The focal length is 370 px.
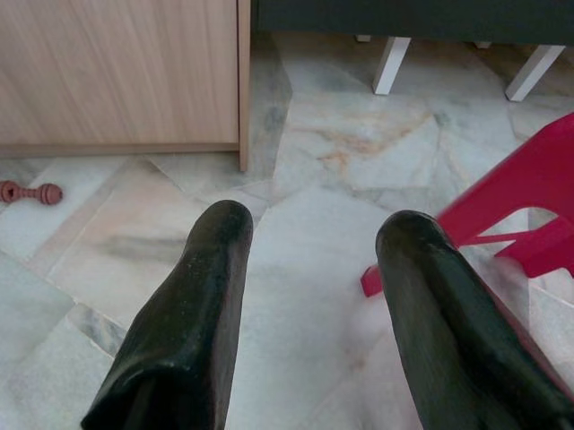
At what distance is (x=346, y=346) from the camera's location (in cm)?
62.2

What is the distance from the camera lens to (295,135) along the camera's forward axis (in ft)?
2.880

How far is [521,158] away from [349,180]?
483 mm

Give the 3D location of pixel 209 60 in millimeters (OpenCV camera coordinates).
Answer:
(-123, -237, 553)

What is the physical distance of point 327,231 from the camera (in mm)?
743

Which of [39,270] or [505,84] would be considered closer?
[39,270]

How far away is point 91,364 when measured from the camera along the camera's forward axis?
0.565m

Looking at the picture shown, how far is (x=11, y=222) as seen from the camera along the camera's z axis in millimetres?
673

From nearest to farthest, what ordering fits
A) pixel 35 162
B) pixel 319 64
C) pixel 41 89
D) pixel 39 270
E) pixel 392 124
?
pixel 41 89, pixel 39 270, pixel 35 162, pixel 392 124, pixel 319 64

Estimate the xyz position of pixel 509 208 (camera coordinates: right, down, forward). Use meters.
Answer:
(0.224, -0.007, 0.365)

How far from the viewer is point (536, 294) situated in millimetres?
725

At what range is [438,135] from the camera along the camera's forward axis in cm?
94.2

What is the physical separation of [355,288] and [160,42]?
20.56 inches

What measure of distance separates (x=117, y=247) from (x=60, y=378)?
228 millimetres

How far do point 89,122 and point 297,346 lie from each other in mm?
529

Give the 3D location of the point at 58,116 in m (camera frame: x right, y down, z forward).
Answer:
(-0.392, -0.168, 0.612)

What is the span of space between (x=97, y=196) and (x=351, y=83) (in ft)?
2.322

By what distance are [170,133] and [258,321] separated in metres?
0.379

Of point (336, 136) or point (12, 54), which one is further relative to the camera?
point (336, 136)

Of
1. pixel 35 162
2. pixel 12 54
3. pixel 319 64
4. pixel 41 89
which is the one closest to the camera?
pixel 12 54

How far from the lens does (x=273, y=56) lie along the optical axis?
103.3cm

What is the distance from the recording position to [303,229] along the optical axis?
739mm

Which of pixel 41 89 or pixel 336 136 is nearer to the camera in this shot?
pixel 41 89
